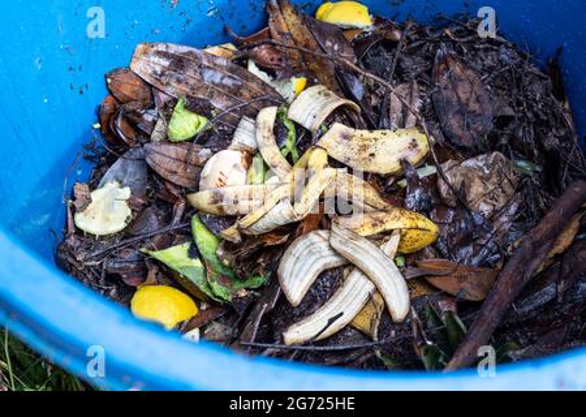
Taking the yellow lemon wedge located at (163, 305) and the dead leaf located at (203, 78) at their real sizes, the bigger is the dead leaf.
The dead leaf located at (203, 78) has a width of 0.049 m.
To fit around the banana peel located at (375, 147), the fingers should spread 0.042 m.
